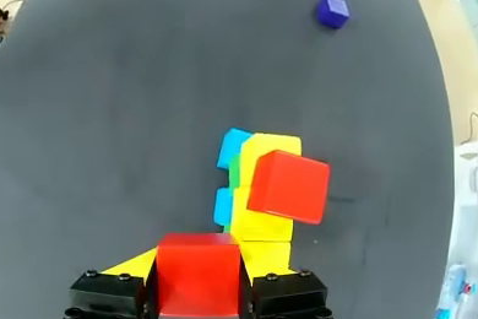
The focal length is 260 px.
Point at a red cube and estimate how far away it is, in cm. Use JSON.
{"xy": [291, 182], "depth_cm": 11.3}
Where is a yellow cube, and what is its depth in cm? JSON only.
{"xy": [261, 142], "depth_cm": 14.5}
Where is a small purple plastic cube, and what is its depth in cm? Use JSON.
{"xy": [331, 10], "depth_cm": 24.8}
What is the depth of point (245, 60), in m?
0.252
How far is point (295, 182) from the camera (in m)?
0.113
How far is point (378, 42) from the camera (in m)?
0.285
